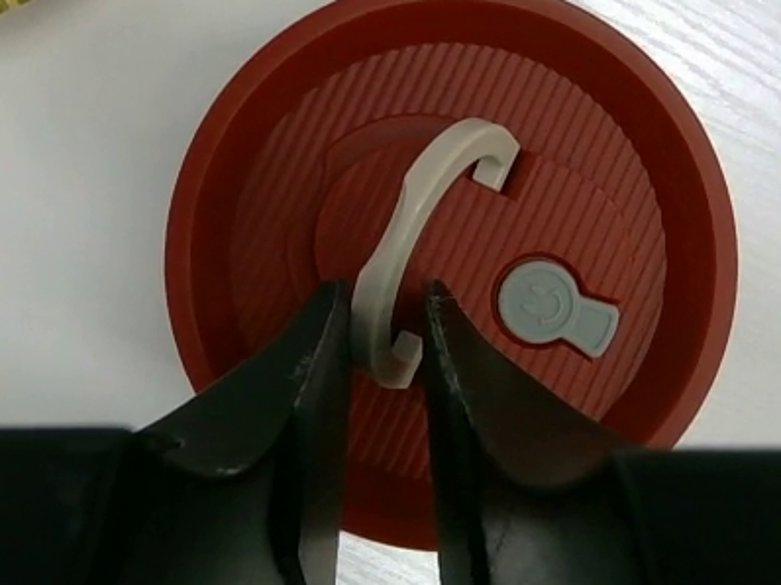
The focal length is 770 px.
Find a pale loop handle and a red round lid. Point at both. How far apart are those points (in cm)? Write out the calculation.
Pale loop handle: at (477, 142), depth ≈ 14.2 cm
Red round lid: at (613, 201), depth ≈ 15.8 cm
Difference across the image ≈ 3.2 cm
Depth difference = 15.8 - 14.2 = 1.6 cm
Total distance = sqrt(difference across the image^2 + depth difference^2) = sqrt(3.2^2 + 1.6^2) = 3.6 cm
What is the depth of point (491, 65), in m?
0.161
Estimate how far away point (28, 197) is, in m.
0.214
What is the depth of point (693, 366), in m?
0.150
